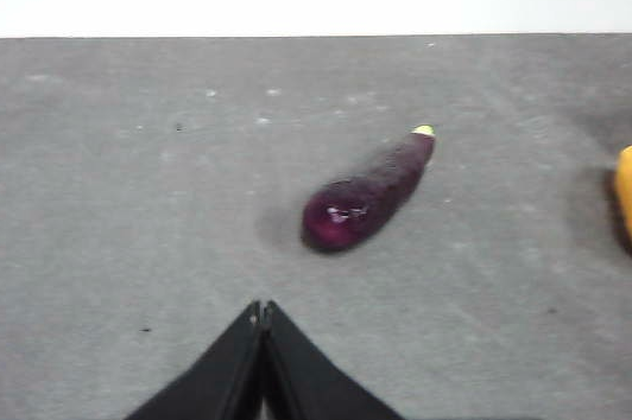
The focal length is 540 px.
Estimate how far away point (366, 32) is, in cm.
67.7
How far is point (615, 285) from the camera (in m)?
0.31
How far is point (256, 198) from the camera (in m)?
0.38
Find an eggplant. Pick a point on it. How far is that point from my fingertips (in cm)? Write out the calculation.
Where the fingertips would meet: at (261, 319), depth ≈ 13.3 cm
Eggplant: at (349, 209), depth ≈ 31.4 cm
Ahead = object depth − fingertip depth = 31.4 − 13.3 = 18.1 cm
Right of the fingertips ≈ 5.1 cm
Down from the fingertips ≈ -2.8 cm
Total distance = √(ahead² + right² + down²) = √(18.1² + 5.1² + (-2.8)²) = 19.0 cm
